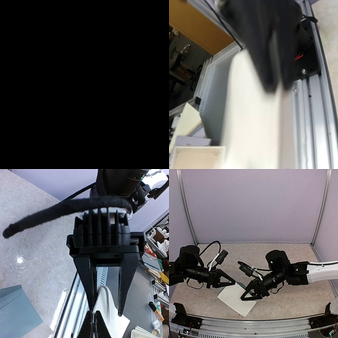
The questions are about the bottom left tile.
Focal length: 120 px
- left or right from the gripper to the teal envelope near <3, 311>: left
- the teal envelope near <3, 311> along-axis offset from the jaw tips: 84 mm
